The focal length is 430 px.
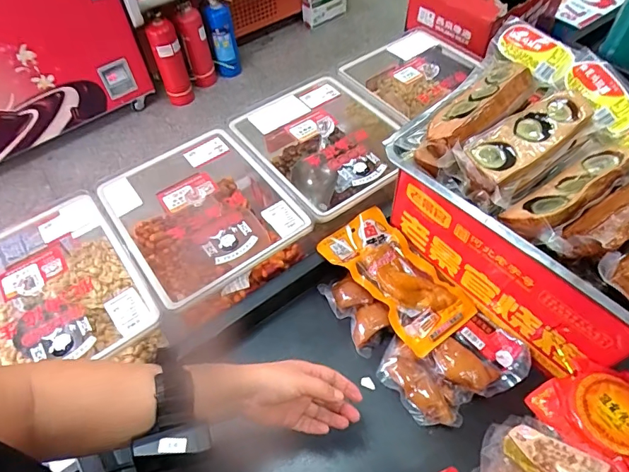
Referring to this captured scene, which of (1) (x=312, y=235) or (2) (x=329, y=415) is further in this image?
(1) (x=312, y=235)

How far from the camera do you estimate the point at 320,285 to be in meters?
0.67

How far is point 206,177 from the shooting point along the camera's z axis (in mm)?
716

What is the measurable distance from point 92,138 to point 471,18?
1647mm

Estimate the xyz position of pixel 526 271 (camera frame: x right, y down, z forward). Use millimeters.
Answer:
(257, 43, 520)

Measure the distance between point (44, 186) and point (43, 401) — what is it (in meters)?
1.66

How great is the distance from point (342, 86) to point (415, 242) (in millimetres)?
377

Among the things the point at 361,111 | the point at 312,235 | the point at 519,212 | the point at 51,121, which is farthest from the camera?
the point at 51,121

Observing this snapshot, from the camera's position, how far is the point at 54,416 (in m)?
0.36

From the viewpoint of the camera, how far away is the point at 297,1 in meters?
1.88

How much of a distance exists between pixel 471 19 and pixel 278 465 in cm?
86.5

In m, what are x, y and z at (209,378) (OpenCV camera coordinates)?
(-0.108, 0.147, 0.444)

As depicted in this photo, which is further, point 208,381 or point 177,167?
point 177,167

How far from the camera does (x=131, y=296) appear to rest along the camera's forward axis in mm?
585

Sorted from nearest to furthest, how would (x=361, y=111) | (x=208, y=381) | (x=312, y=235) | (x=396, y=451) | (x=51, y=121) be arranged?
(x=208, y=381)
(x=396, y=451)
(x=312, y=235)
(x=361, y=111)
(x=51, y=121)

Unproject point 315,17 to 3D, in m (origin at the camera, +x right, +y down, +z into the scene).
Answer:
(0.005, -1.025, 2.017)

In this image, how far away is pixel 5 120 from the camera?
158.3 centimetres

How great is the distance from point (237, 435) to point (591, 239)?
477 mm

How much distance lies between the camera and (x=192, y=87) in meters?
1.99

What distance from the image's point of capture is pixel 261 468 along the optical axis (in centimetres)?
55.0

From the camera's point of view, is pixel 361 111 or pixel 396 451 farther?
pixel 361 111

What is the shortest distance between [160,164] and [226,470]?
19.16 inches

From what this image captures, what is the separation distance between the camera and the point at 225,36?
1761 millimetres
